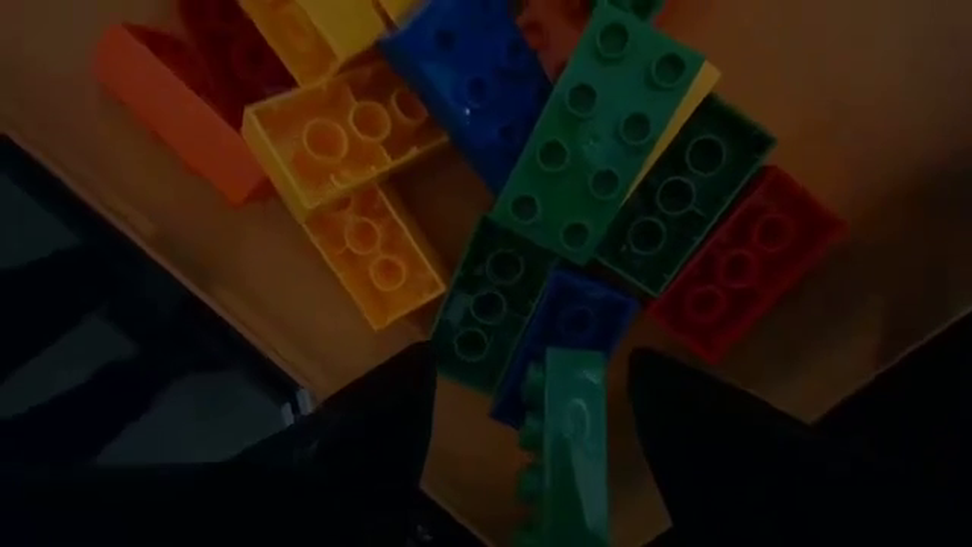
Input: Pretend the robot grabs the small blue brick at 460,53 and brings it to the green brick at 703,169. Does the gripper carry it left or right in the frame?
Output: right
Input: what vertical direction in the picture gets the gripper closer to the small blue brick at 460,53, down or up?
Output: up
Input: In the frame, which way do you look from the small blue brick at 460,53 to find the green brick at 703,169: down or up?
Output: down
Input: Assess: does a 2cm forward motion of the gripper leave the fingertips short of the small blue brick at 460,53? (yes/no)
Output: Yes.
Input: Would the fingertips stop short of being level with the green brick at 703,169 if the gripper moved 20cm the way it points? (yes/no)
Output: No.
